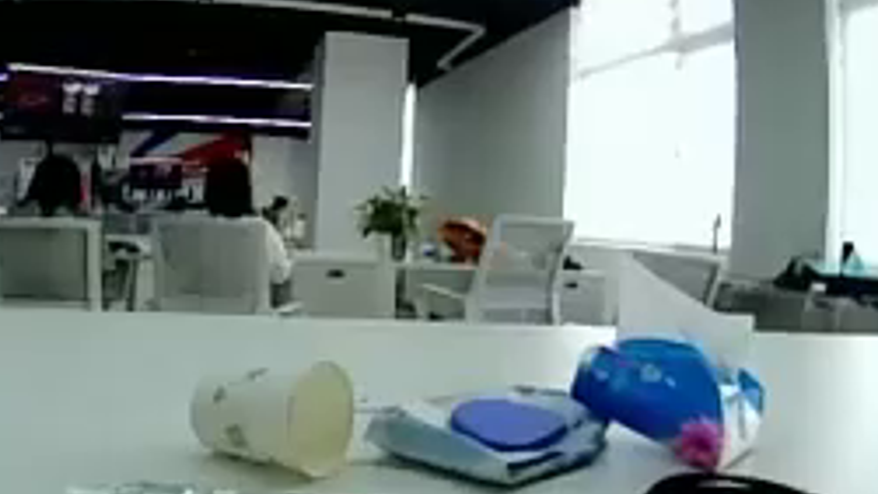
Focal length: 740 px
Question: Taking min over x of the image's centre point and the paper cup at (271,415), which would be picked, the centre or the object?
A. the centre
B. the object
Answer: B

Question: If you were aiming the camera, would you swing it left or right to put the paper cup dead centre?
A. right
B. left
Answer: B

